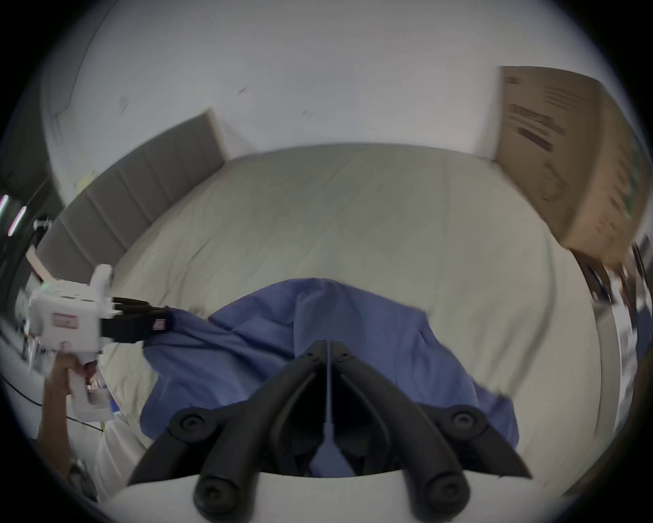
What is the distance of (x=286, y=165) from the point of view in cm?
67.6

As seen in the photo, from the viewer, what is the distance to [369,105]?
2.170ft

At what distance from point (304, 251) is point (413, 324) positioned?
8.56 inches

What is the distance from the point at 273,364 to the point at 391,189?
17.90 inches

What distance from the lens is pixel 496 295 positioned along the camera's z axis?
22.6 cm

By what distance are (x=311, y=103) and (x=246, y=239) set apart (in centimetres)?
77.1

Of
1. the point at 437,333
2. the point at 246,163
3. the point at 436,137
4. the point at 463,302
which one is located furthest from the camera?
the point at 246,163

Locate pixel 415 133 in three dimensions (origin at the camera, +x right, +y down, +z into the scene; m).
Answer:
(0.407, -0.584, 0.697)

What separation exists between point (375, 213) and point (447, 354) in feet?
0.98

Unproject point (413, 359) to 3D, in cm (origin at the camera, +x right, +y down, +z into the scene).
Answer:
(10.3, 11.5, 19.6)

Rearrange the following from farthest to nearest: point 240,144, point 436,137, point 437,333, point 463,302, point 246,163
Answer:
point 240,144 → point 246,163 → point 436,137 → point 463,302 → point 437,333

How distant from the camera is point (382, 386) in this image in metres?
0.06

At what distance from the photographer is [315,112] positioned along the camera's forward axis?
2.440 ft

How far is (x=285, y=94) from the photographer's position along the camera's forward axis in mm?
694

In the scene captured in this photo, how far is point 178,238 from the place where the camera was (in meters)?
0.47

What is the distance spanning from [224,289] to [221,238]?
0.16 metres

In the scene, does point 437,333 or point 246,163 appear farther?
point 246,163

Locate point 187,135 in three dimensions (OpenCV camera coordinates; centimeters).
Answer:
(-72.4, -66.0, 69.9)

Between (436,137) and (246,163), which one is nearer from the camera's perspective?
(436,137)

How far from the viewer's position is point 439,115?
594mm

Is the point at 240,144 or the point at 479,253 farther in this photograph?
the point at 240,144

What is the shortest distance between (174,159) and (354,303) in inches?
41.04

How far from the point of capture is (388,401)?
5.4cm
